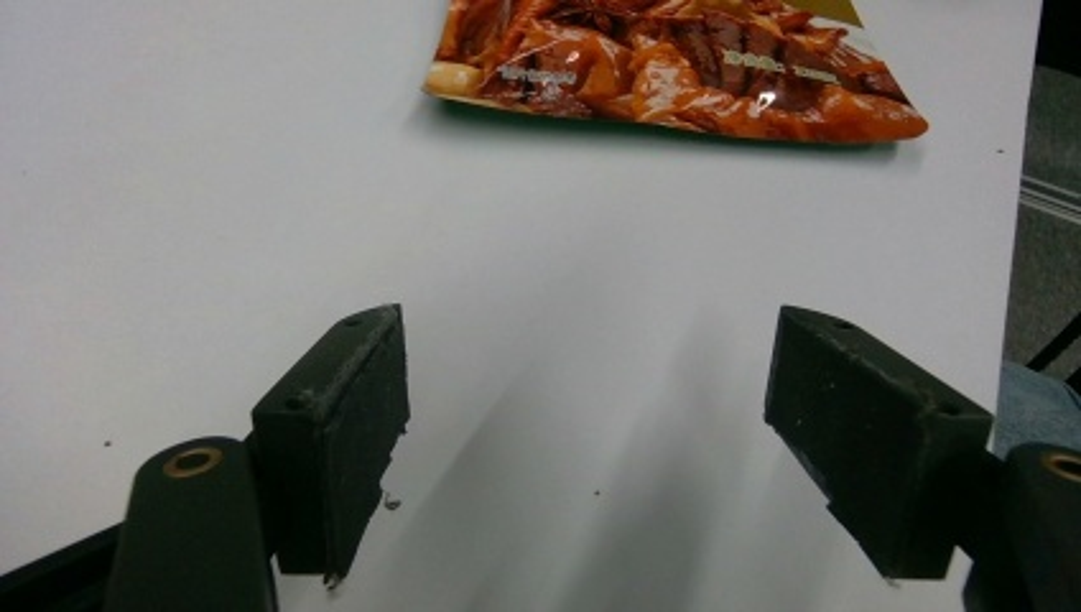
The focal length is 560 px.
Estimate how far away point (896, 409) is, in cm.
7.1
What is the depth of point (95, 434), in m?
0.13
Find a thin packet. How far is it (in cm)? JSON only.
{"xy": [745, 70], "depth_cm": 18.9}
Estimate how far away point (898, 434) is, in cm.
7.1
